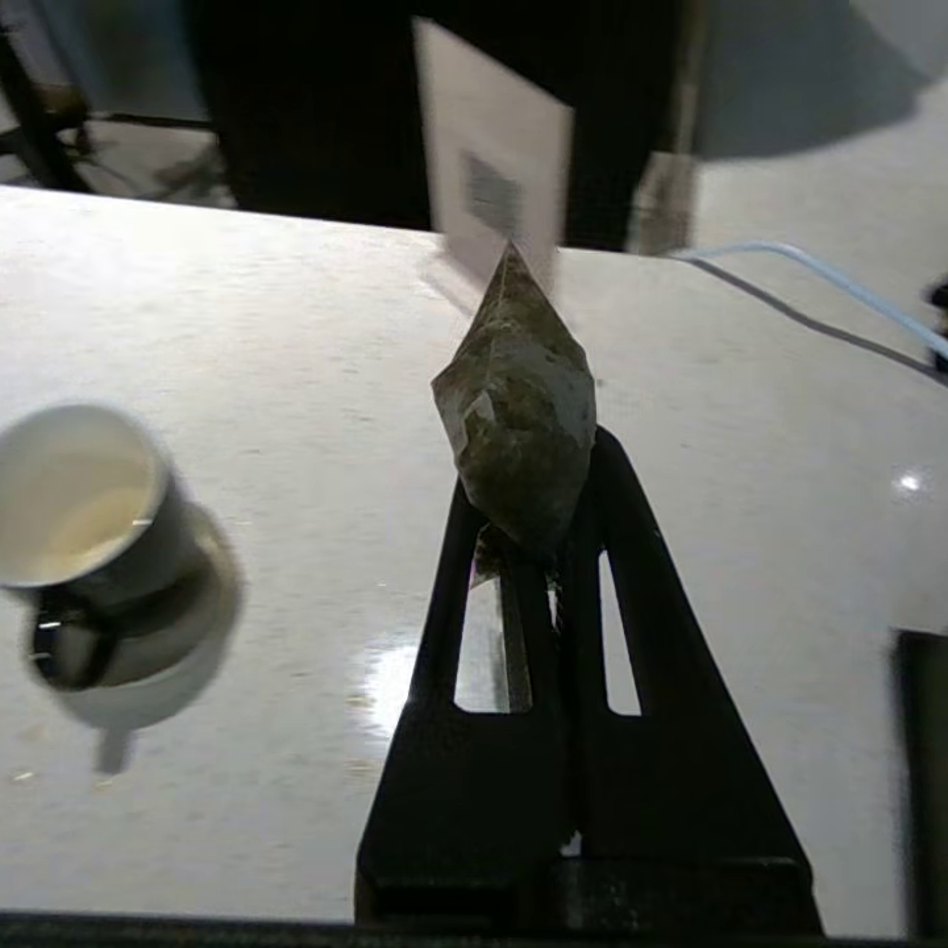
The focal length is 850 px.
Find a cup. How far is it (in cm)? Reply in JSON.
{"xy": [80, 524], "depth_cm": 39.5}
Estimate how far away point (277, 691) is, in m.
0.395
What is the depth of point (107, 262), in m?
0.552
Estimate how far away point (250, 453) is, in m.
0.465
